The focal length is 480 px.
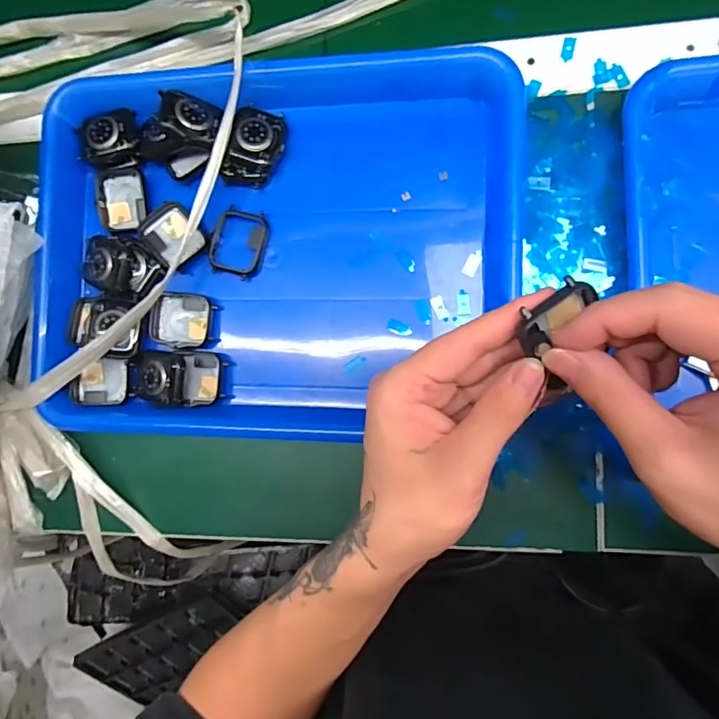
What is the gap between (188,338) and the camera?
345 millimetres

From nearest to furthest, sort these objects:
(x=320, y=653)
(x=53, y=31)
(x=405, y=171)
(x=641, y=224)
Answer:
(x=320, y=653) < (x=641, y=224) < (x=405, y=171) < (x=53, y=31)

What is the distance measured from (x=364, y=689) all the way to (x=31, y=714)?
52.59 inches

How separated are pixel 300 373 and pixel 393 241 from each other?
0.111 meters

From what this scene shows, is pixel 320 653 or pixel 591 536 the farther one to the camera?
pixel 591 536

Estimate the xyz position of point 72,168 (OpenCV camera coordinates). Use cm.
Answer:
(-20.9, -13.9, 35.0)

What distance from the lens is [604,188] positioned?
1.036 ft

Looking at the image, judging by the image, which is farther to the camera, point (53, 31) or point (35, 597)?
point (35, 597)

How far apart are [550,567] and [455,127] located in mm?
343

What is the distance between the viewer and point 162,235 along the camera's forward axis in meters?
0.346

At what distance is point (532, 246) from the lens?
1.046 feet

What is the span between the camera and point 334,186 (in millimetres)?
336

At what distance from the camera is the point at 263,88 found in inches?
13.34

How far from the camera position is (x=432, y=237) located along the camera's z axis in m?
0.326

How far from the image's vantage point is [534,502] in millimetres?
320

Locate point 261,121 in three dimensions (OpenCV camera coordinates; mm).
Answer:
(-67, -163, 330)

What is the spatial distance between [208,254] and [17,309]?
0.142 meters

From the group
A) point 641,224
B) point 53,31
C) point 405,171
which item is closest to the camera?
point 641,224

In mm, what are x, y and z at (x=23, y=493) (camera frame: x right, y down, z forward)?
(-251, 100, 360)

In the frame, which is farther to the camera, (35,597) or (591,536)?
(35,597)

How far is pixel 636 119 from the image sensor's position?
28.7 cm

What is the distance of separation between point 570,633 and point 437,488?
0.693 feet

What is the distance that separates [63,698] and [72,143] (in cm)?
120.5
